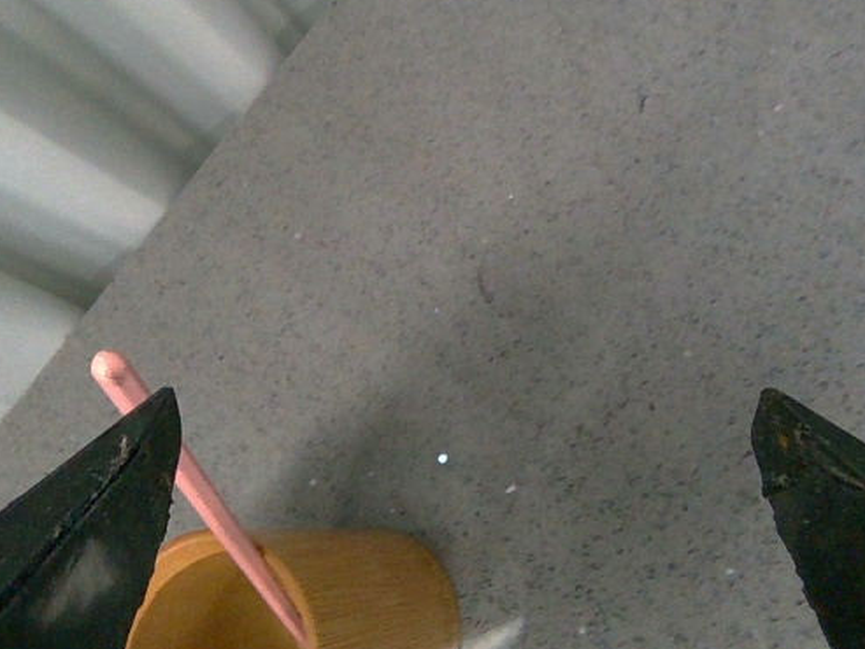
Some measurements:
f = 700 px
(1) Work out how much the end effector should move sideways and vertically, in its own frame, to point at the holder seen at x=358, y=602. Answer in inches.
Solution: It's 0.8 in to the left and 5.9 in down in the gripper's frame.
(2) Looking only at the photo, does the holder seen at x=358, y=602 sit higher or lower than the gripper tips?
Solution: The holder seen at x=358, y=602 is lower in the photo.
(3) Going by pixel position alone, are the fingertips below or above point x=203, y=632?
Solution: The fingertips appear above point x=203, y=632 in the picture.
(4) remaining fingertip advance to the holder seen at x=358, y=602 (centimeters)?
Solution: Close to 6.6 cm.
